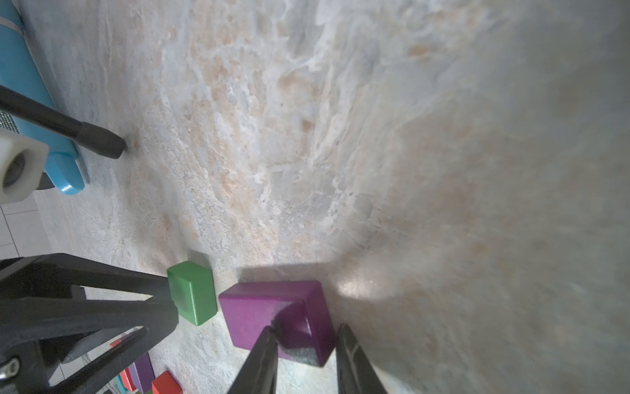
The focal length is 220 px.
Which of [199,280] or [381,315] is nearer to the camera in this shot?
[381,315]

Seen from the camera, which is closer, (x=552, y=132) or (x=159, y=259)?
(x=552, y=132)

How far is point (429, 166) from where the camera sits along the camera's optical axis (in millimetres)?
68

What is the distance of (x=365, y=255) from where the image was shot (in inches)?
3.37

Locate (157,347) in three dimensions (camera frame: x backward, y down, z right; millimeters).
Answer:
(-241, 143, -162)

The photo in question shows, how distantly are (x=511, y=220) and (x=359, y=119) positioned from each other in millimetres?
52

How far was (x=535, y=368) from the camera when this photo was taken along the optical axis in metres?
0.063

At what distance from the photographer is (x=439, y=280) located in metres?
0.073

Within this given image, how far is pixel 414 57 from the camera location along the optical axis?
2.53 inches

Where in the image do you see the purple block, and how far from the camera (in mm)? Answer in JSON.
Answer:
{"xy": [259, 310], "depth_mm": 102}

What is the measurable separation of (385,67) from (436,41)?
0.014 meters

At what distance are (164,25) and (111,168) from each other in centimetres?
14.4

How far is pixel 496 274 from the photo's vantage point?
0.209 ft

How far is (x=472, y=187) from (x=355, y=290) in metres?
0.054

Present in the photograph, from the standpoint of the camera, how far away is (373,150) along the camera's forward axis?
0.076 m

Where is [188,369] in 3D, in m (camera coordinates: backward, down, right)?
(-0.210, 0.144, -0.112)

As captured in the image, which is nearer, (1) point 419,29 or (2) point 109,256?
(1) point 419,29

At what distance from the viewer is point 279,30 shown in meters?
0.085
